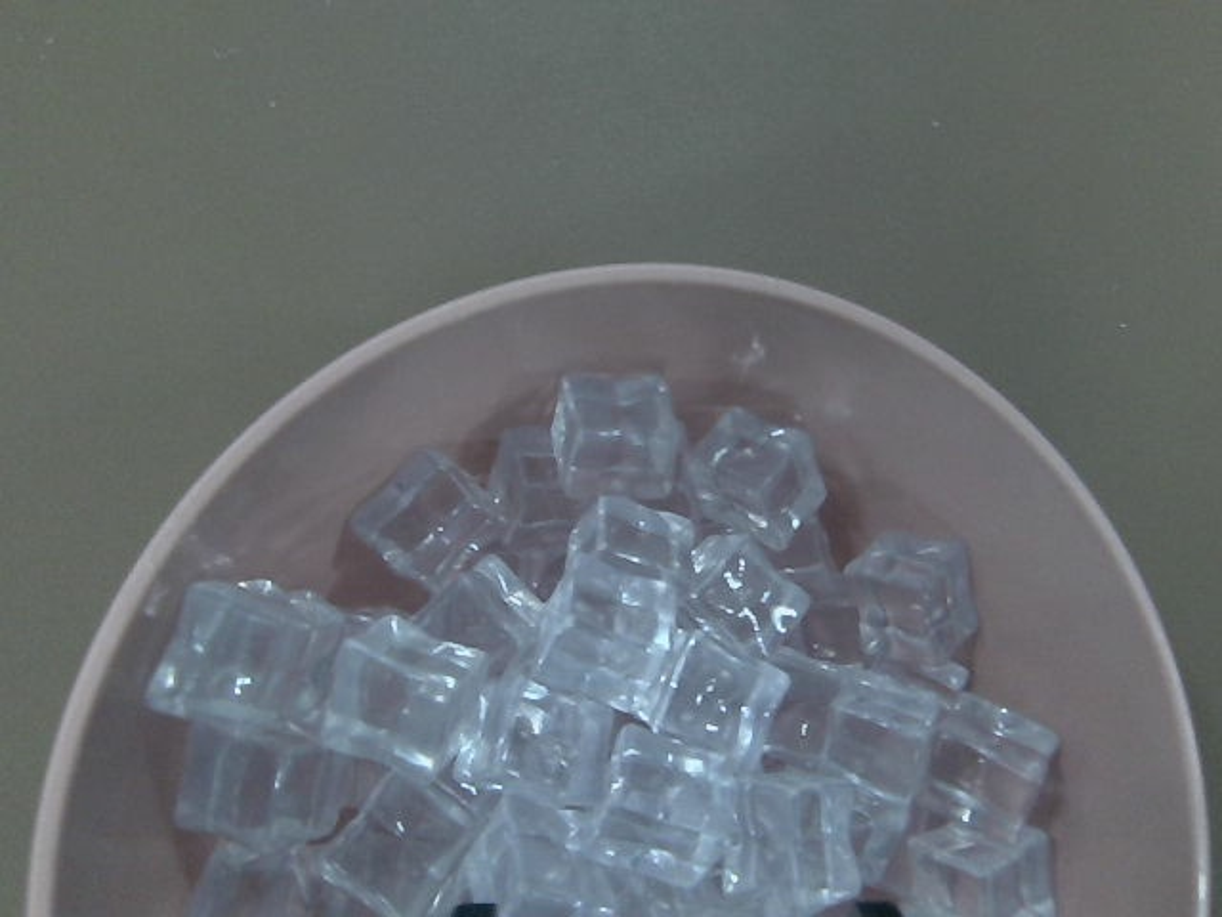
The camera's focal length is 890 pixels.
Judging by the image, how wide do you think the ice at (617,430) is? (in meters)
Probably around 0.029 m.
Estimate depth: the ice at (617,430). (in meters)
0.193 m, roughly.
